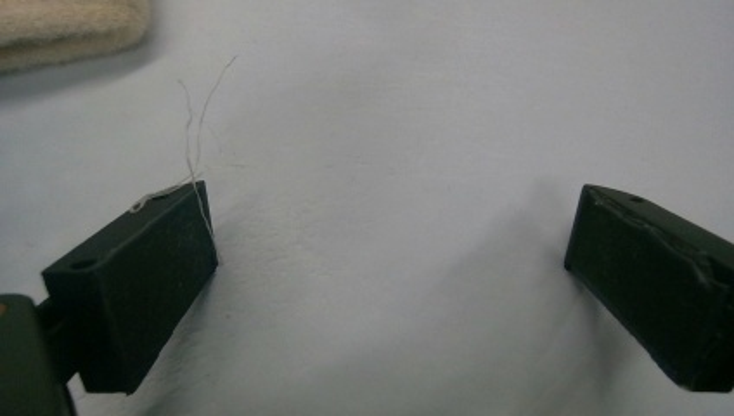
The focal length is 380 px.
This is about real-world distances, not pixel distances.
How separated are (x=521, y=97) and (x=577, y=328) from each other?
0.07 m

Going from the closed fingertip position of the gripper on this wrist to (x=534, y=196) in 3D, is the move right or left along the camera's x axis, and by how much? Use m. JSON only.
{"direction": "right", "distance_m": 0.038}

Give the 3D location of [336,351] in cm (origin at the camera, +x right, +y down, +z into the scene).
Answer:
(-0.7, 3.4, 9.0)

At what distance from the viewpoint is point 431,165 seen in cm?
11.2

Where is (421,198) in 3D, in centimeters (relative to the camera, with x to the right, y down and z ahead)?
(1.5, -0.3, 10.7)

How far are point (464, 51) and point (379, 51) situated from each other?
30 mm

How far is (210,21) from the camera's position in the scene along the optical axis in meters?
0.13

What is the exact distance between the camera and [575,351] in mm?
91

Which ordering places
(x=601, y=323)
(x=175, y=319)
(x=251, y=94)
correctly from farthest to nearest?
(x=251, y=94)
(x=601, y=323)
(x=175, y=319)

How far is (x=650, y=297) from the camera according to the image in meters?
0.06

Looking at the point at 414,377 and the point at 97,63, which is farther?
the point at 97,63

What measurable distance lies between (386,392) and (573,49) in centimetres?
12.9

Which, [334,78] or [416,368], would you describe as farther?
[334,78]

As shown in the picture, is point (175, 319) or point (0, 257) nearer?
point (175, 319)

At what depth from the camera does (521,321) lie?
3.69 inches

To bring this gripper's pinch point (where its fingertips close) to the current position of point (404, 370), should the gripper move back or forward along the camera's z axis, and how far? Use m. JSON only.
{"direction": "back", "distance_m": 0.023}

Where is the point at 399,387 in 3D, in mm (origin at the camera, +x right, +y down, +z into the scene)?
(7, 41, 87)

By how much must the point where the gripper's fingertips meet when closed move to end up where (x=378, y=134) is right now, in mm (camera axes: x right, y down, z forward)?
(-6, -25, 4)

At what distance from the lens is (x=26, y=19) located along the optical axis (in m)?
0.10

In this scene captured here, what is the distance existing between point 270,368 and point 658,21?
0.585 feet

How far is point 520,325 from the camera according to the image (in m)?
0.09

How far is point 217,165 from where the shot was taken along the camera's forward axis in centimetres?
10.9

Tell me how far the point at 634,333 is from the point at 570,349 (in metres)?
0.03

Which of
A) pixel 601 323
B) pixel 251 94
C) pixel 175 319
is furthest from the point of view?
pixel 251 94

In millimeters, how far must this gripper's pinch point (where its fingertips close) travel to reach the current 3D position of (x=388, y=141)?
23

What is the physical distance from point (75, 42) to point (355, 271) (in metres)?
0.11

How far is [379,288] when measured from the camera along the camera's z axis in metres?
0.10
